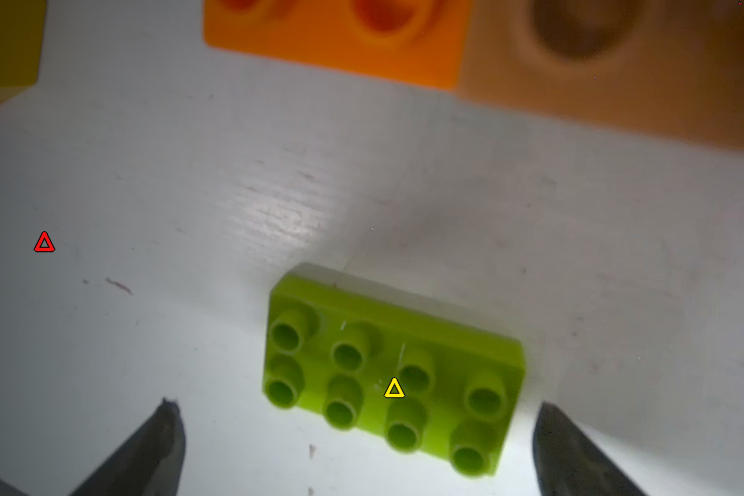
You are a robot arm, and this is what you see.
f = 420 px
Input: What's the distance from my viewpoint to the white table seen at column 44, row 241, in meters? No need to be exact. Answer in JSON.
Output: {"result_m": 0.14}
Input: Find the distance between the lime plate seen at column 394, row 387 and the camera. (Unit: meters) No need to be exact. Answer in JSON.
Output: {"result_m": 0.10}
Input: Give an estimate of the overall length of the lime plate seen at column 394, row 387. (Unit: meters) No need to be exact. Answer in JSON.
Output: {"result_m": 0.06}
